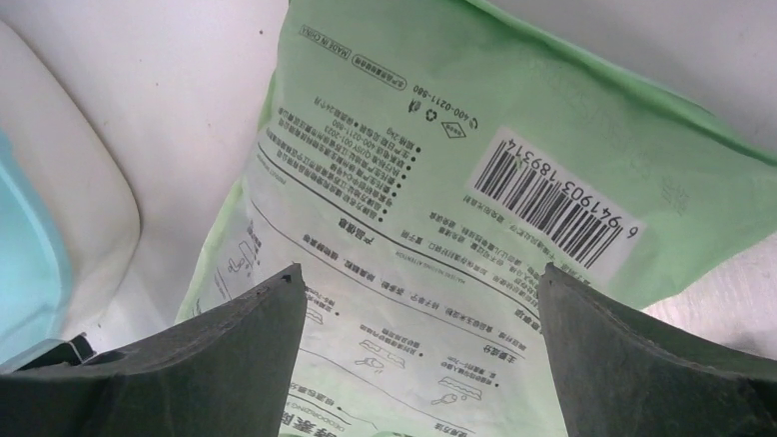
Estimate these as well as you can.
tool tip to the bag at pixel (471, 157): 6.3 centimetres.
